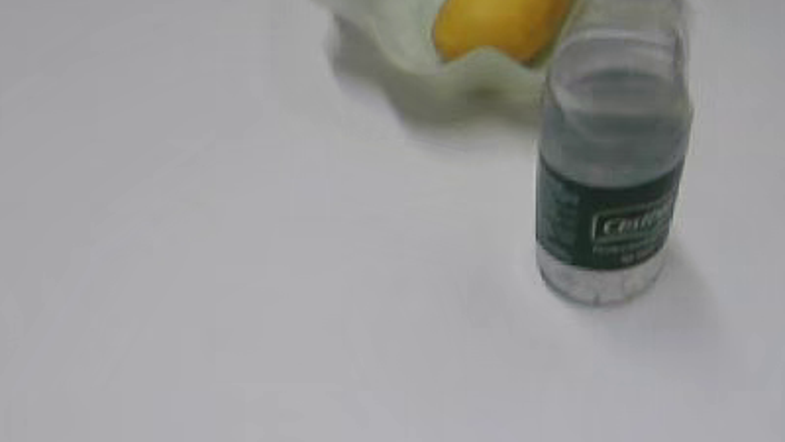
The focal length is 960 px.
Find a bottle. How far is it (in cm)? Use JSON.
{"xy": [615, 124], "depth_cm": 35.5}
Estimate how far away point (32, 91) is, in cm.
52.9
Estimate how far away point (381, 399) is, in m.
0.405
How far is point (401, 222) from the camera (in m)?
0.467
